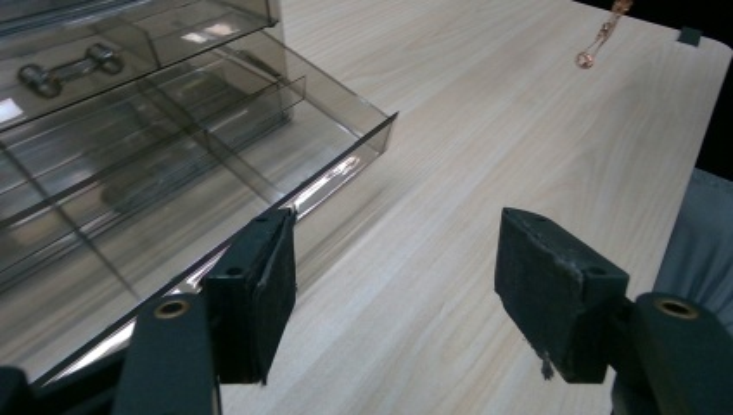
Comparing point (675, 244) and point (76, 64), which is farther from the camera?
point (675, 244)

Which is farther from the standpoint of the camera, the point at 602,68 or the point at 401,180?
the point at 602,68

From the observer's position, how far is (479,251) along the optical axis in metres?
0.215

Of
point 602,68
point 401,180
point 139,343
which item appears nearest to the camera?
point 139,343

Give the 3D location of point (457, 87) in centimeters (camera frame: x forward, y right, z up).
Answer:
(33.8, 8.4, 10.8)

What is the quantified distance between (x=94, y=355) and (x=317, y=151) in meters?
0.178

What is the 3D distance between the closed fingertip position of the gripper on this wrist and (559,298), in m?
0.049

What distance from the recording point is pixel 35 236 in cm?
19.9

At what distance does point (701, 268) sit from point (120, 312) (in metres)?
0.358

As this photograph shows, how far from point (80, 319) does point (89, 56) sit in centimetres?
11.8

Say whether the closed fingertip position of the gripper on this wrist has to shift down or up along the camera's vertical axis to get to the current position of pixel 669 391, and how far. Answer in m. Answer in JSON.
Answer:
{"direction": "down", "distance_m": 0.018}

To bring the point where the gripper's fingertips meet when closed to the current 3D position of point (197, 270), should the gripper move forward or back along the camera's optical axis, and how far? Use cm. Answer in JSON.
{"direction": "forward", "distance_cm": 3.4}

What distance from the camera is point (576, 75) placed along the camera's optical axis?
1.205ft

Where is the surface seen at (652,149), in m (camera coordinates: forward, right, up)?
(0.289, 0.224, 0.045)

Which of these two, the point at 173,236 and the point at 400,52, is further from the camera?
the point at 400,52

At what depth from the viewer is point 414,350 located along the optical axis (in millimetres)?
176

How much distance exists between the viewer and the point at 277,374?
164mm

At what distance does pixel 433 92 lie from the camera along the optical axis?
329 mm

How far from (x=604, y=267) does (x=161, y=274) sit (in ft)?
0.633

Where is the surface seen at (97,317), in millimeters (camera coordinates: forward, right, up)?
(173, -125, -52)

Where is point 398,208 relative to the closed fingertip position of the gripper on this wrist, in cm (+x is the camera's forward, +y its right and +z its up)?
(12.3, 1.0, 0.6)

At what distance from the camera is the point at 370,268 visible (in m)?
0.204

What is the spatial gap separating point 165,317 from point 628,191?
11.44 inches

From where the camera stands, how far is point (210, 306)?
0.221 feet

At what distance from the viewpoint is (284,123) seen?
281 mm

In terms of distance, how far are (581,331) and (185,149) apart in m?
0.253

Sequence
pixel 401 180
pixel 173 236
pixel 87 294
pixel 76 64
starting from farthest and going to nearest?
pixel 401 180 → pixel 173 236 → pixel 87 294 → pixel 76 64
